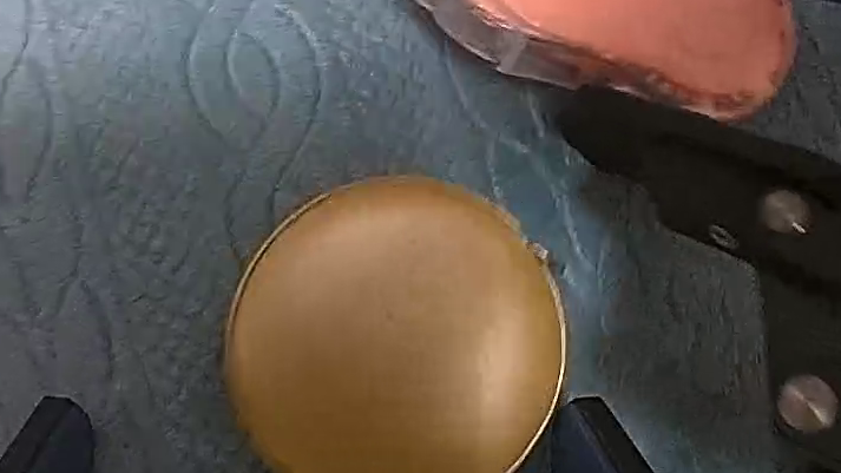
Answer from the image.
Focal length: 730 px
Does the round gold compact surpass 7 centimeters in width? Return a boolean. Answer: False
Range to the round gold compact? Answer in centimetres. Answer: About 10.5 centimeters.
